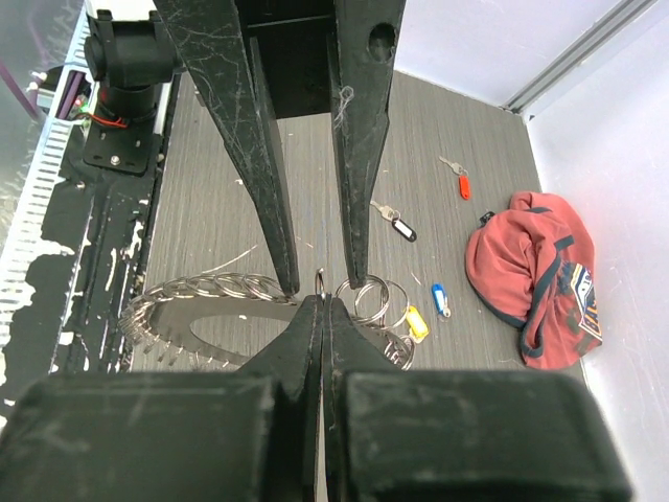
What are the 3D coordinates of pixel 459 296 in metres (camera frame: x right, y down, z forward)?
(0.205, 0.064, 0.643)

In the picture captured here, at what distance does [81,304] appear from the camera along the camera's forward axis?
43.0cm

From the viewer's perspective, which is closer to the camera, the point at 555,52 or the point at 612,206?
the point at 612,206

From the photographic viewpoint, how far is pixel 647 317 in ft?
2.092

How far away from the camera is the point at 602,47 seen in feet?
2.520

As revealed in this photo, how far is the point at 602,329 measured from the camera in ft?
2.288

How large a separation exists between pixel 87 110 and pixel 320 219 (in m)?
0.328

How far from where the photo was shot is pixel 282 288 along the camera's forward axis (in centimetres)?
14.6

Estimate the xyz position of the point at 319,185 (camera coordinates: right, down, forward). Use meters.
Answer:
(-0.014, -0.104, 0.613)

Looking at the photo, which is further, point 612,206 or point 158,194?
point 612,206

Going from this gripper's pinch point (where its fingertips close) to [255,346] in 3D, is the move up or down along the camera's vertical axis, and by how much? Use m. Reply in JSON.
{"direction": "down", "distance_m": 0.090}

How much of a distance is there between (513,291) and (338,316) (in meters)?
0.591

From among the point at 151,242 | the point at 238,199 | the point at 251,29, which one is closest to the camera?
the point at 251,29

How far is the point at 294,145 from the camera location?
622 millimetres

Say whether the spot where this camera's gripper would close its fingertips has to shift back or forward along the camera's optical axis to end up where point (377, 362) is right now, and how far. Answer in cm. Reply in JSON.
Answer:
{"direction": "back", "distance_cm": 6.3}

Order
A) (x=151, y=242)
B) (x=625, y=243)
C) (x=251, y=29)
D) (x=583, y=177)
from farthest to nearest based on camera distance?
(x=583, y=177), (x=625, y=243), (x=151, y=242), (x=251, y=29)

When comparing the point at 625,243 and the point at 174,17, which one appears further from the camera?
the point at 625,243

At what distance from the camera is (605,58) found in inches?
30.07

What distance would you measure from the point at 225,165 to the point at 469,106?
549mm

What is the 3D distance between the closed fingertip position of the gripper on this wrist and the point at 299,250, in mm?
413

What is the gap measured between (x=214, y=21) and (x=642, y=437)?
797mm

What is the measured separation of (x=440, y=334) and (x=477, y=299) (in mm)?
101

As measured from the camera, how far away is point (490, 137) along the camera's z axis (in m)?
0.832

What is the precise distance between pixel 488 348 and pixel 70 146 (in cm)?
63.2

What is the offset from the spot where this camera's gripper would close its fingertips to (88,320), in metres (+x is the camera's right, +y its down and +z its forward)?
(-0.250, 0.050, 0.278)

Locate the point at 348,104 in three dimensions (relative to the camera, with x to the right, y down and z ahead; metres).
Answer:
(0.006, -0.045, 0.121)

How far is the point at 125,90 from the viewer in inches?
18.40
